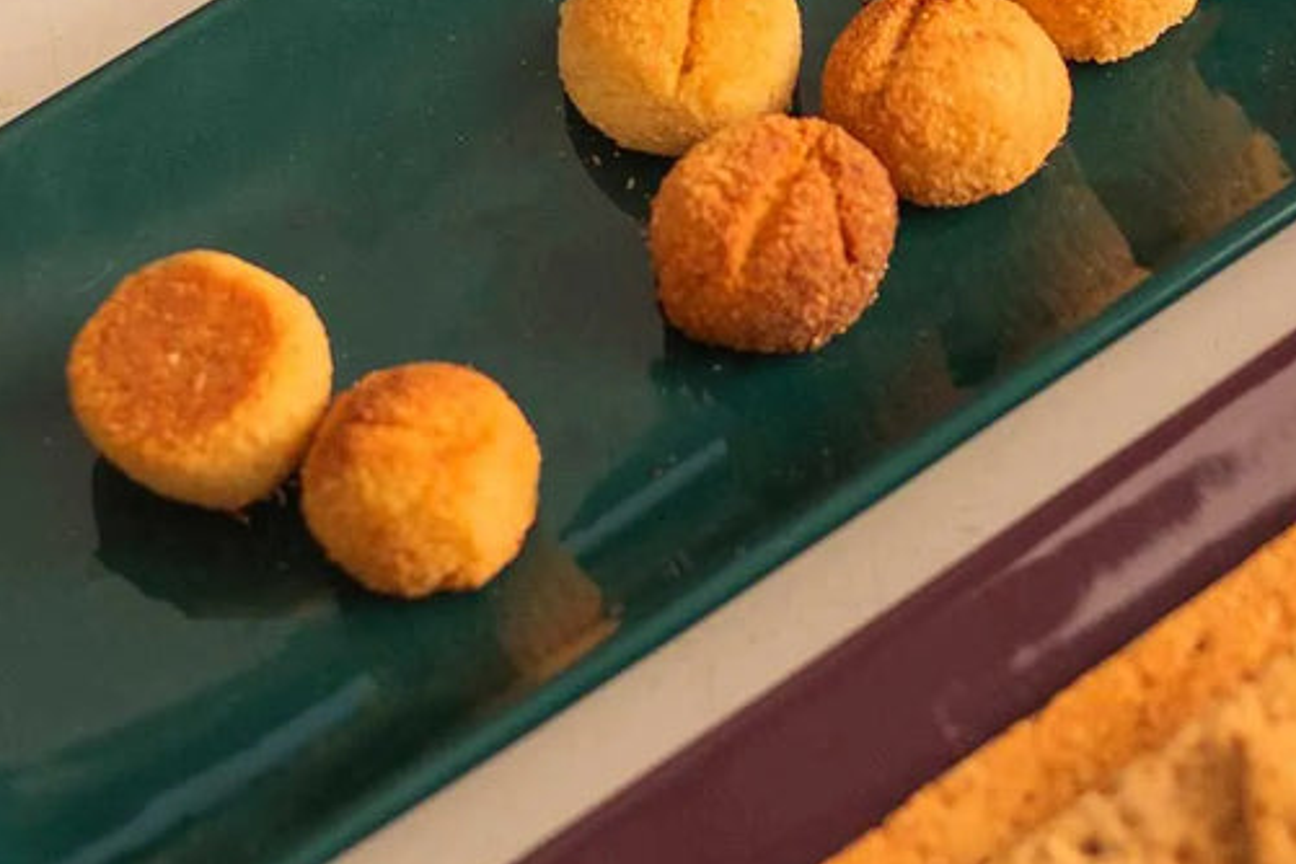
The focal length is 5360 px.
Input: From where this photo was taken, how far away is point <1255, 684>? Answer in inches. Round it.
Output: 26
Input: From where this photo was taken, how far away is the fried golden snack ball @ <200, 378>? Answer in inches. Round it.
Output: 27
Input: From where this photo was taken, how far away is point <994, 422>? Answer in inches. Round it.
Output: 28
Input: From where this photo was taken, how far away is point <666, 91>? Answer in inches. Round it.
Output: 28
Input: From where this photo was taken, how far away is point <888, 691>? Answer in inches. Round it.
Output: 26
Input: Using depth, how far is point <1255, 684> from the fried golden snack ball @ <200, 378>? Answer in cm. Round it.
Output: 14
